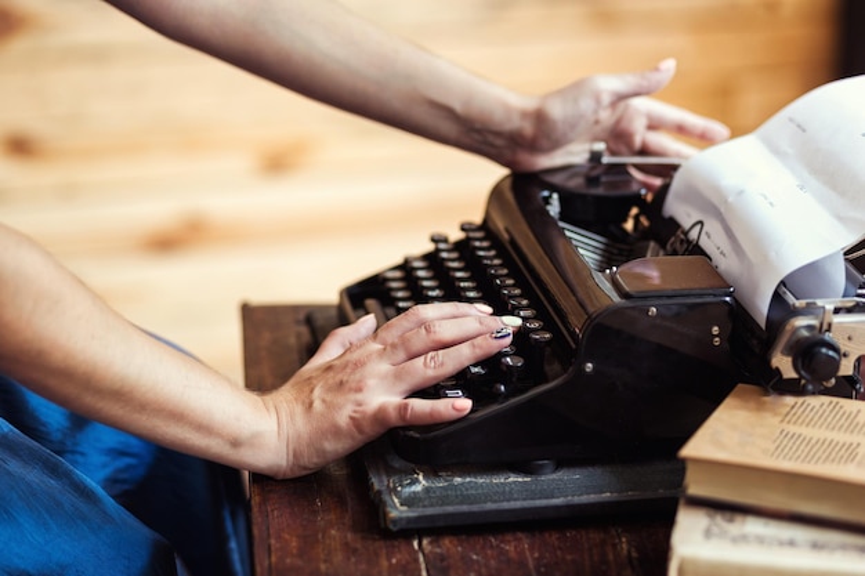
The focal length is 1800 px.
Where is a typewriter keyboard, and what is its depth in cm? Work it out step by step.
Pixel: (484, 286)
Endpoints: (406, 258), (553, 377)
Size in pixels = sqrt((553 - 406)^2 + (377 - 258)^2) = 189 px
True size ≈ 13.0 cm
Depth = focal length * true size / size in pixels = 1800 * 13.0 / 189 = 123.8 cm
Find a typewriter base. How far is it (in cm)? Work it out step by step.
Pixel: (506, 485)
Endpoints: (365, 466), (675, 504)
Size in pixels = sqrt((675 - 365)^2 + (504 - 466)^2) = 312 px
True size ≈ 18.6 cm
Depth = focal length * true size / size in pixels = 1800 * 18.6 / 312 = 107.3 cm
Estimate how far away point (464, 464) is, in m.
1.095
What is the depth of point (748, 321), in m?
1.085
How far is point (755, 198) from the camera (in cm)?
114.5
